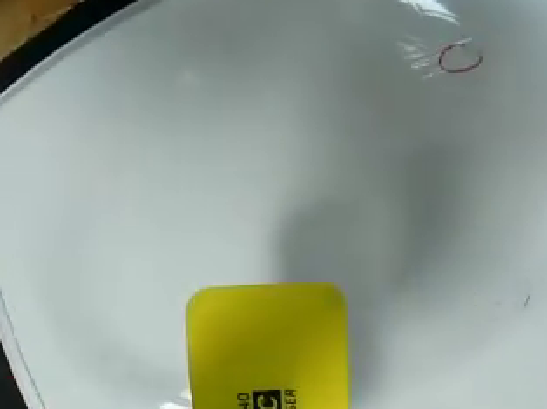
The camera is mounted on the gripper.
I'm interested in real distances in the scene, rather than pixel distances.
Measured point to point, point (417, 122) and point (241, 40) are 5 inches apart.
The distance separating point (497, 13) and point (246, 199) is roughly 10 inches.
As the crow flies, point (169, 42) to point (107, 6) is 4 inches.
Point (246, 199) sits 8 inches from the camera.
